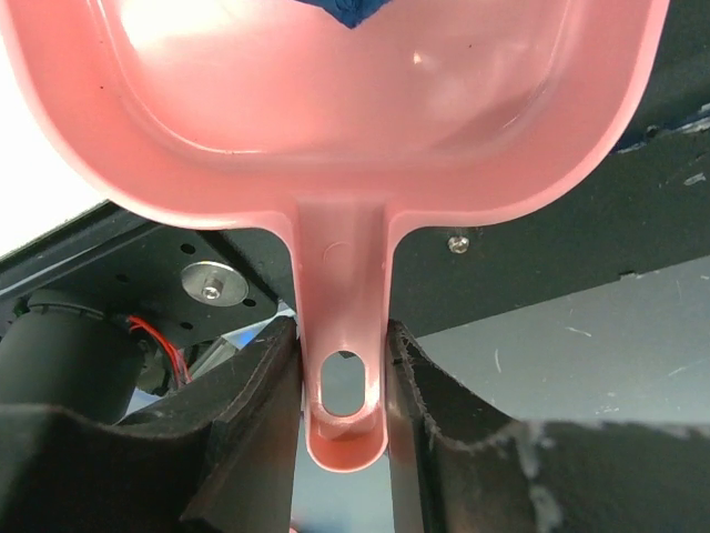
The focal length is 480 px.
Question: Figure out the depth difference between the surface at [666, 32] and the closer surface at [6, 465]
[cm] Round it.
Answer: 11

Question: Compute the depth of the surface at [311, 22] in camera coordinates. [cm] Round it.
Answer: 13

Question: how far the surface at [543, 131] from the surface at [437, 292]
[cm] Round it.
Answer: 10

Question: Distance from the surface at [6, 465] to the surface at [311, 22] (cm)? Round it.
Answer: 13

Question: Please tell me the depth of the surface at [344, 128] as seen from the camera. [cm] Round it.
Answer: 14

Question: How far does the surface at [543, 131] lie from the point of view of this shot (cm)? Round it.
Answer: 13

